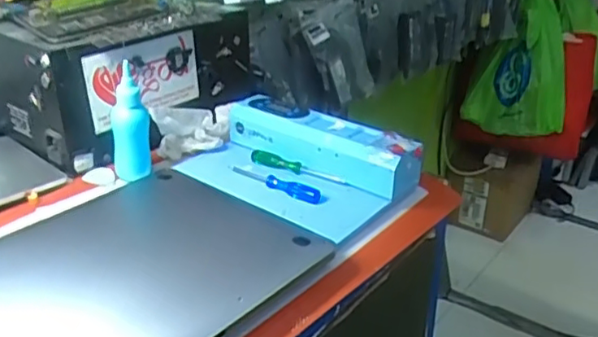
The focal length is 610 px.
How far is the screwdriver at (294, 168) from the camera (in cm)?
60.5
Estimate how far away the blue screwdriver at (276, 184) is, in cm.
58.0
